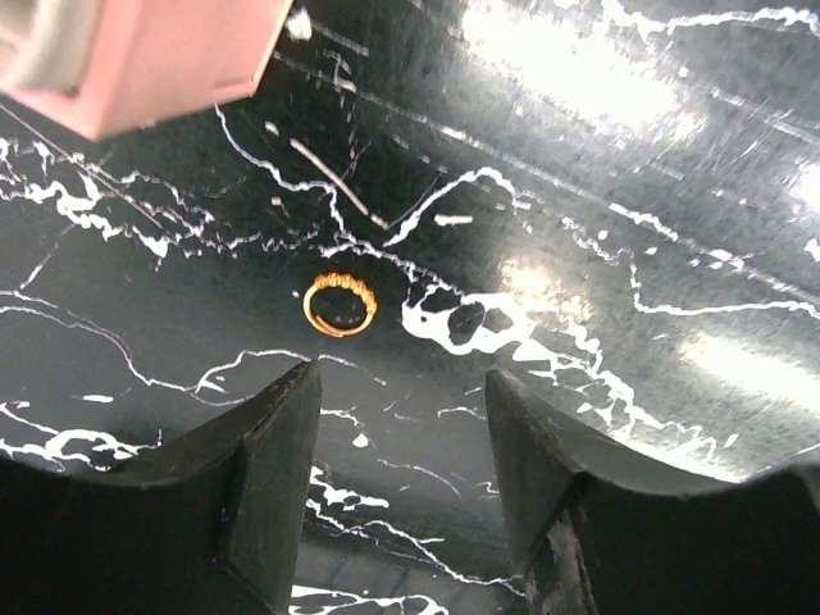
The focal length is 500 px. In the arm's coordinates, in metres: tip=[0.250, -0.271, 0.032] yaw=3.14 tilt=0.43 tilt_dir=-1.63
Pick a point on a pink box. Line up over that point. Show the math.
Pink box: at (142, 58)
Spot straight below the gripper: (404, 342)
Offset right in the image ≈ -0.035 m
Offset up in the image ≈ 0.083 m
Image right, in the arm's axes = (cos(yaw), sin(yaw)) = (cos(3.14), sin(3.14)) = (-1.000, 0.002)
Image up, in the arm's axes = (-sin(yaw), cos(yaw)) = (-0.002, -1.000)
Move = offset right · image right + offset up · image up = -0.035 · (-1.000, 0.002) + 0.083 · (-0.002, -1.000) = (0.035, -0.083) m
New position = tip + move = (0.250, -0.271) + (0.035, -0.083) = (0.285, -0.354) m
Distance to move = √(0.035² + (-0.083)²) = 0.090 m
Lined up before moving (within 0.02 m)? 0.090 ≥ 0.02, so no
